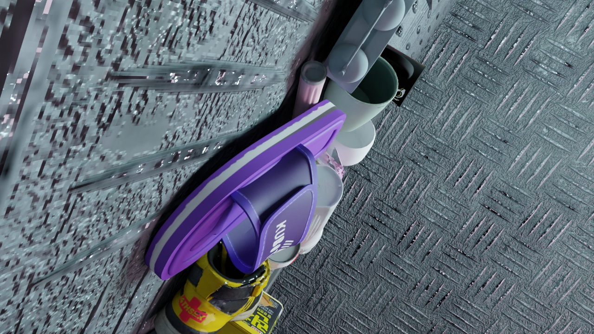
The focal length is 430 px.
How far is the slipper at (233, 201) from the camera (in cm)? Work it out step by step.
Edges: (145, 258), (342, 126)
Real size parallel to the image plane ~ 23.1 cm
Size in the image = sqrt((342 - 145)**2 + (258 - 126)**2) = 237 px
Distance from the camera = focal length * real size / size in the image = 430 * 23.1 / 237 = 41.9 cm
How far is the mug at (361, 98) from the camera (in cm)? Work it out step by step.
Edges: (324, 99), (390, 65)
Real size parallel to the image plane ~ 10.5 cm
Size in the image = sqrt((390 - 324)**2 + (99 - 65)**2) = 74 px
Distance from the camera = focal length * real size / size in the image = 430 * 10.5 / 74 = 61.0 cm
